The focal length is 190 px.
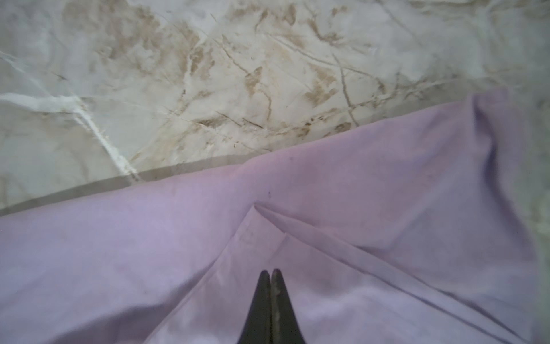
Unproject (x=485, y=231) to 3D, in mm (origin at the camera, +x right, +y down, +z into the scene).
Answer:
(119, 32, 106)

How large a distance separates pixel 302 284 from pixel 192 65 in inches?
6.46

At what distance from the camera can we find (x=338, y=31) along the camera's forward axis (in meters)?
0.149

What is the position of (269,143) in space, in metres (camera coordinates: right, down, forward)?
(-0.001, -0.018, 0.137)

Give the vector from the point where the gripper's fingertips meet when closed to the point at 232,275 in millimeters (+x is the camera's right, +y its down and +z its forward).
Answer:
(-22, 8, 21)

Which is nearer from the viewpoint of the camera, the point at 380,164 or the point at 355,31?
the point at 380,164

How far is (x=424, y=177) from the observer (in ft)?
0.376

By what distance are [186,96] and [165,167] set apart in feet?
0.174

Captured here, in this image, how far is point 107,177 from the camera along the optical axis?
0.456ft

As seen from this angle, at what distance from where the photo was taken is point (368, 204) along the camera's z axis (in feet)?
0.388

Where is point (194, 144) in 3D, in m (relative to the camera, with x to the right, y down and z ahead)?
(-0.055, -0.017, 0.140)

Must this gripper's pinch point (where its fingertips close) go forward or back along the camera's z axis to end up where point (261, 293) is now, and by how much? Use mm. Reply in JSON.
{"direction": "back", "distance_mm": 18}

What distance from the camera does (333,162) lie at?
0.125 meters

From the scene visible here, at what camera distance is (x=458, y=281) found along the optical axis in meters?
0.106

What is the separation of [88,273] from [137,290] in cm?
3.4

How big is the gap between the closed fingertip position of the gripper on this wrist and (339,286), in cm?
4.5

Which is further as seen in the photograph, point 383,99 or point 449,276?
point 383,99

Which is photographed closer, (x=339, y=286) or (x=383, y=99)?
(x=339, y=286)

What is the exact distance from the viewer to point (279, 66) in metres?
0.146

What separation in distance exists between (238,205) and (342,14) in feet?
0.518

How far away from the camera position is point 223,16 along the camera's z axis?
0.511 ft

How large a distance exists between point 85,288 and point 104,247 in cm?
2.7

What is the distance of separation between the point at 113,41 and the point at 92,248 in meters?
0.149

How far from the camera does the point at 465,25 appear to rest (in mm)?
145

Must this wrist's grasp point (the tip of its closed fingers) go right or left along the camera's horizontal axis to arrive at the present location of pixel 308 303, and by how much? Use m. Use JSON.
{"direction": "right", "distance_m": 0.023}
